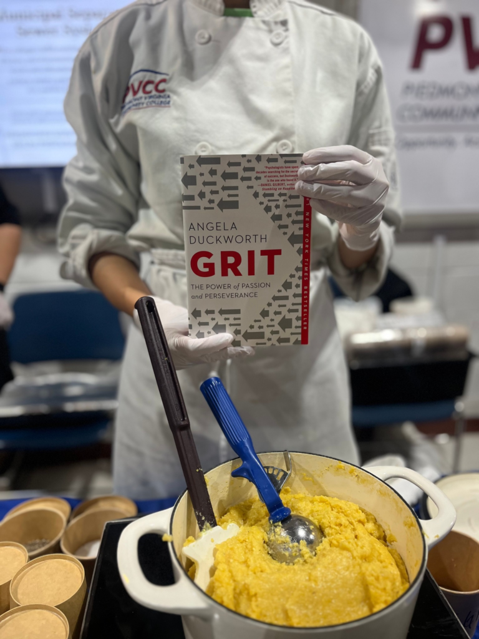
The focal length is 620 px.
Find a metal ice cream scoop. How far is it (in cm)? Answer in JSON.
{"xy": [257, 474], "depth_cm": 63.0}
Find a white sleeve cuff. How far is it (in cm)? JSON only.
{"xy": [91, 247], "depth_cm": 91.7}
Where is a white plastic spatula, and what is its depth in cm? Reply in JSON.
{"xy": [183, 443], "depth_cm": 60.9}
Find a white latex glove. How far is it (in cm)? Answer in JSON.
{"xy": [191, 345], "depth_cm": 71.0}
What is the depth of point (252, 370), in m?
0.956
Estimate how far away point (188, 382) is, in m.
0.952
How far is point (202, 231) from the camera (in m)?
0.647
